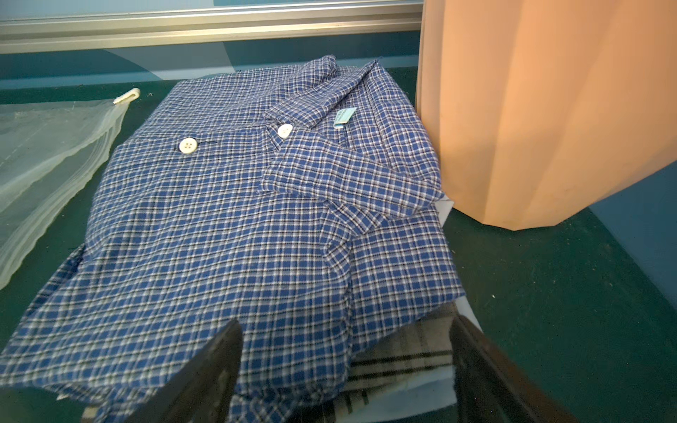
[INFO] fingertip distance (the white tag @ column 344, row 115) (centimeters): 17.9
